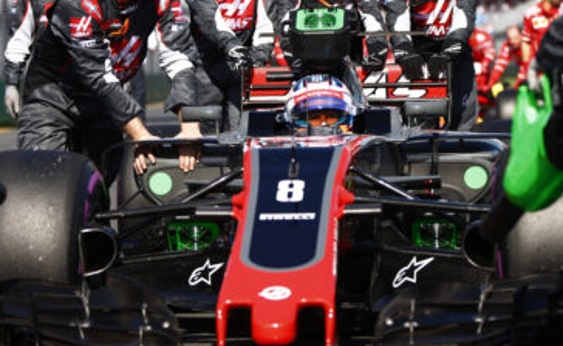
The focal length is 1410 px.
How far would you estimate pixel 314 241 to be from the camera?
4.92 metres

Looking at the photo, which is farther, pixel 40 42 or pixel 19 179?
pixel 40 42

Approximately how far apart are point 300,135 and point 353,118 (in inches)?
10.8

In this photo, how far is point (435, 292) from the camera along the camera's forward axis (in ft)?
15.9

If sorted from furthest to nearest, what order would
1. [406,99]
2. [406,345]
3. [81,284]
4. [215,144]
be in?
[406,99] → [215,144] → [81,284] → [406,345]

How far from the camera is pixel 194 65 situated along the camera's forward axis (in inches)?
299

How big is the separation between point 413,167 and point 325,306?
8.07ft

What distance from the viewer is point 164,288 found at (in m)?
5.76

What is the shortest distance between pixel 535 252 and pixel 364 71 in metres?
3.20

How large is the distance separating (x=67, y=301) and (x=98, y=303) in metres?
0.11

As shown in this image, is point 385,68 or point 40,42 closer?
point 40,42

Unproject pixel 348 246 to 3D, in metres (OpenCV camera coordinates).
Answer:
(0.26, 0.28, 5.43)

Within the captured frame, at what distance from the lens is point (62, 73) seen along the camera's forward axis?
7.23m

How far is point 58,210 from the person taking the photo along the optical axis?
17.5 ft

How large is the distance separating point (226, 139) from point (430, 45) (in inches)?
140

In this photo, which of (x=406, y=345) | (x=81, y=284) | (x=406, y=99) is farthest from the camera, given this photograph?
(x=406, y=99)

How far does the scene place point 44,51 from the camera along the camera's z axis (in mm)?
7200

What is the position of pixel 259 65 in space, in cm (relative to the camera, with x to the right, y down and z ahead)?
(-15, -71, 929)

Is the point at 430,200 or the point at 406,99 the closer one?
the point at 430,200

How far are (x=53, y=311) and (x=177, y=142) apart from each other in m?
1.82

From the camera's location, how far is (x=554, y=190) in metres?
4.27

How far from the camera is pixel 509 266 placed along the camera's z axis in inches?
202

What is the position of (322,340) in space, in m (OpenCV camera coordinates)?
(0.15, 0.59, 5.03)
